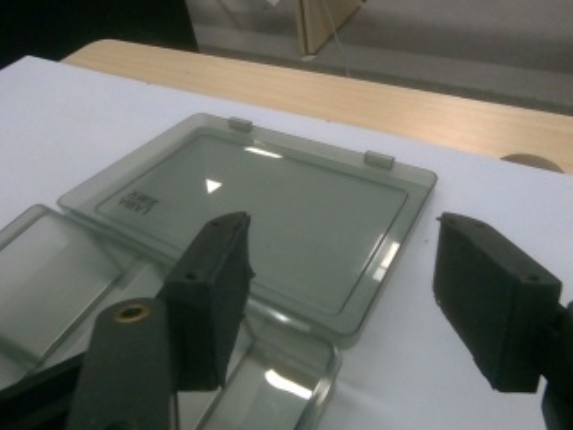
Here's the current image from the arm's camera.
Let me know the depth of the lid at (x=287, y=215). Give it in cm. Maybe 25.3 centimeters.
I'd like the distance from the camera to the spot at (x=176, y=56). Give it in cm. Approximately 47.5 centimeters.
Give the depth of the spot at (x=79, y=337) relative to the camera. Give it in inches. Somewhere near 8.5 inches.
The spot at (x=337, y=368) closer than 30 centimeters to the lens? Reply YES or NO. YES.
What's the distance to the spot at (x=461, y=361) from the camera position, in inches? I'd say 7.1 inches.
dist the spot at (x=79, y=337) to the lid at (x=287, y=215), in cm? Somewhere around 13.6 centimeters.
